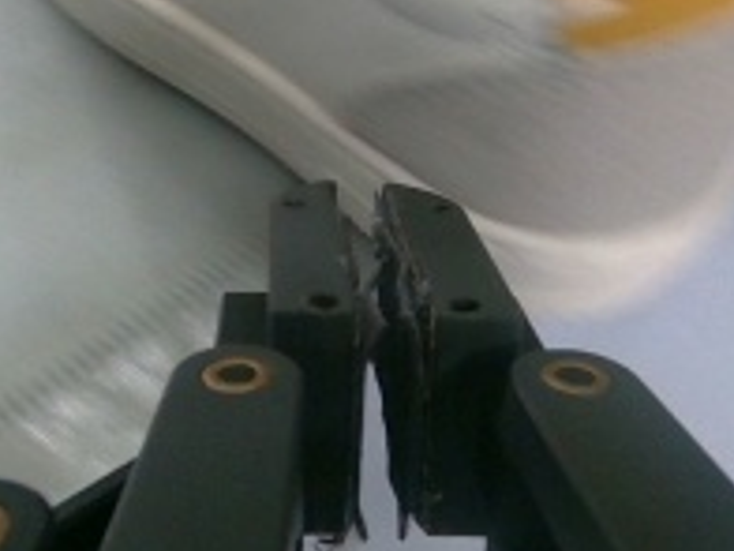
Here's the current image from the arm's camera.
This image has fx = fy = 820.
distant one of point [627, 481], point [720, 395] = point [720, 395]
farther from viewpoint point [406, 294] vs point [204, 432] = point [406, 294]
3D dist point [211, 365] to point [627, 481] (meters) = 0.037
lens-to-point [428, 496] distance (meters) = 0.085
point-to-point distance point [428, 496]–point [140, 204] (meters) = 0.078
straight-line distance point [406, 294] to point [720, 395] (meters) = 0.082
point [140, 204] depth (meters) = 0.138
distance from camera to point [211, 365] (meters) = 0.075
